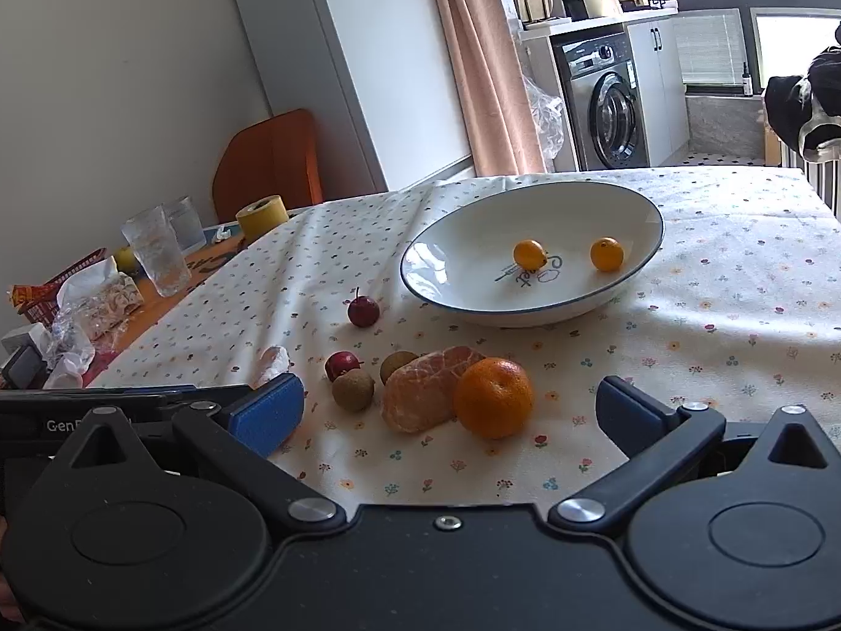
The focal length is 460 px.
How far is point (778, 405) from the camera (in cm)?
18.2
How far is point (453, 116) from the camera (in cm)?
129.2
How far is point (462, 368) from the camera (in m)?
0.261
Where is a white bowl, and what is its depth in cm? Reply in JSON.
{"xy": [447, 262], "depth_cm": 39.0}
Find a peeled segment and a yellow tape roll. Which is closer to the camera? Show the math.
Peeled segment: at (422, 391), depth ≈ 25.3 cm
Yellow tape roll: at (261, 216), depth ≈ 65.9 cm
Comparison: 25.3 < 65.9
Closer to the camera: peeled segment
